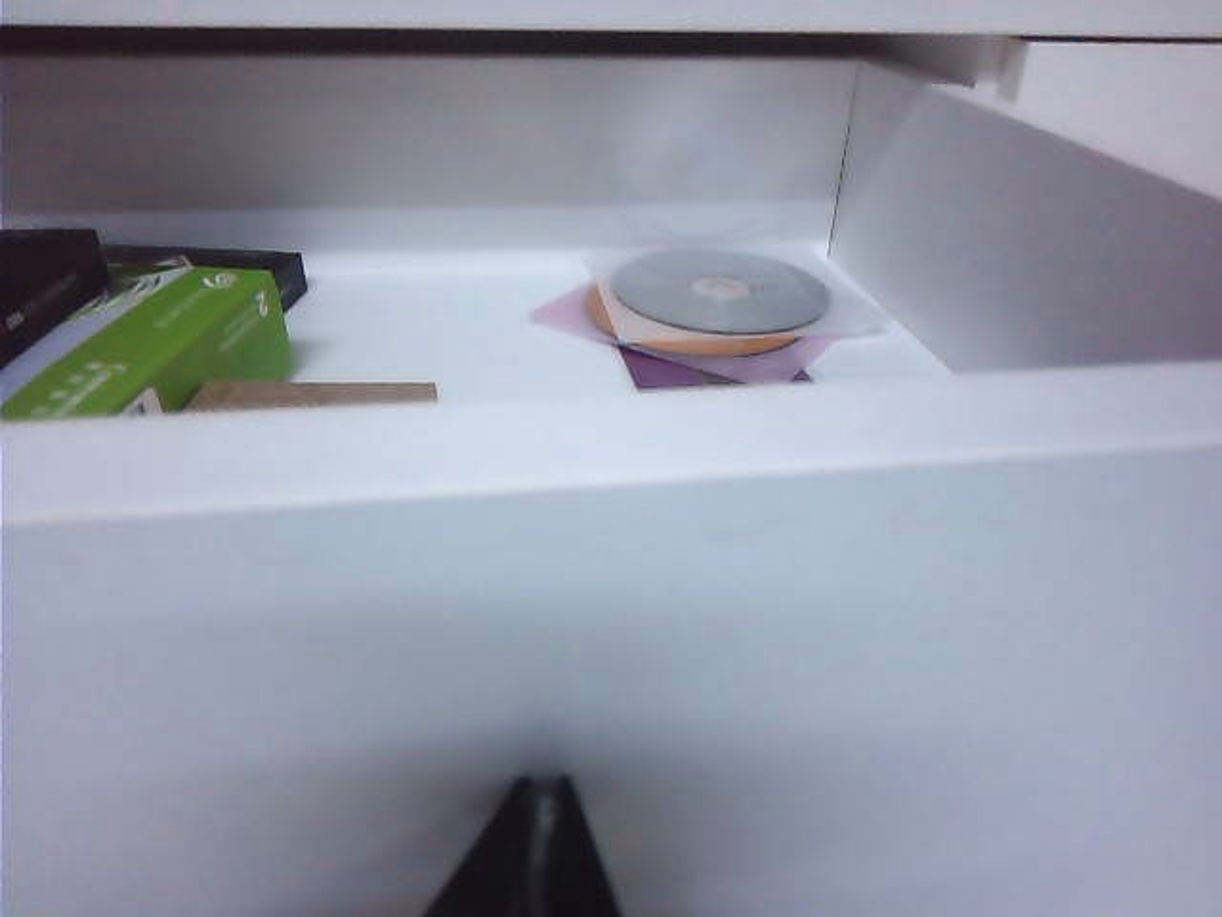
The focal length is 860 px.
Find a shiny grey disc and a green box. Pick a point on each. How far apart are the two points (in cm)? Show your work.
Shiny grey disc: pixel (711, 291), depth ≈ 46.2 cm
Green box: pixel (210, 325), depth ≈ 30.2 cm
Difference in the image plane ≈ 19.4 cm
Depth difference = 46.2 − 30.2 = 16.0 cm
Straight-line distance = √(difference in the image plane² + depth difference²) = √(19.4² + 16.0²) = 25.1 cm
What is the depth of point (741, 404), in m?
0.094
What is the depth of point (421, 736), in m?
0.095
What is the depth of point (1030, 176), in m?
0.351
